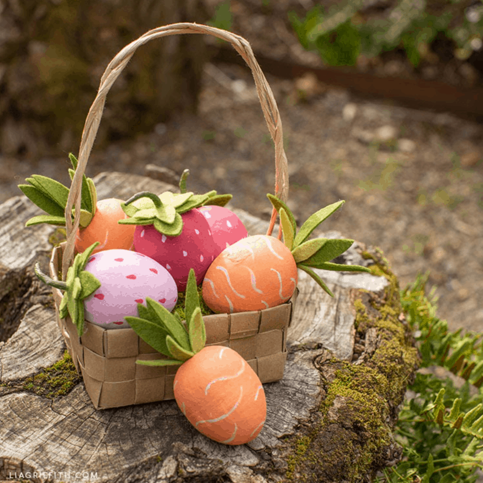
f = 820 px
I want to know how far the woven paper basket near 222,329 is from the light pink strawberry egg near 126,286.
0.067 m
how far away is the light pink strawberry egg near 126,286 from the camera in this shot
0.495 m
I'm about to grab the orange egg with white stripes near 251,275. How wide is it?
0.046 m
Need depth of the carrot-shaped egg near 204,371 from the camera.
0.485 m
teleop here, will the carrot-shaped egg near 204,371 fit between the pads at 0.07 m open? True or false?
true
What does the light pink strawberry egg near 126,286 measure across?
0.043 m
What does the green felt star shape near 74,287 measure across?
0.049 m
